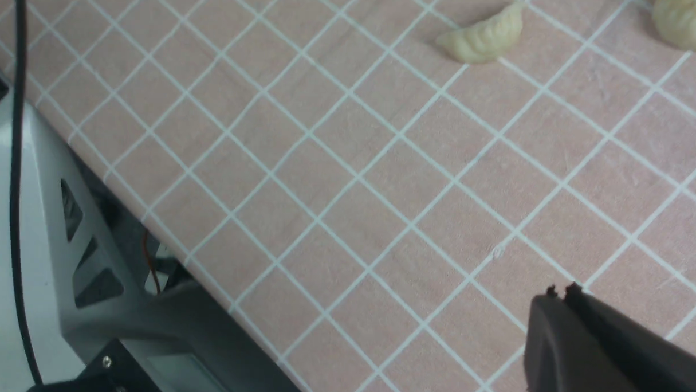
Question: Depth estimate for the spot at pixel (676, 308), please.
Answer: approx. 27.9 centimeters

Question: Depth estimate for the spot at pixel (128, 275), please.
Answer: approx. 57.2 centimeters

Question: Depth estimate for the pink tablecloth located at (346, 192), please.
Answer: approx. 34.1 centimeters

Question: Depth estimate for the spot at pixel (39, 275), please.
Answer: approx. 47.3 centimeters

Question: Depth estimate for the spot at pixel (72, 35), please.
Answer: approx. 43.2 centimeters

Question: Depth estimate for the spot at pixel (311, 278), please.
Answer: approx. 33.5 centimeters

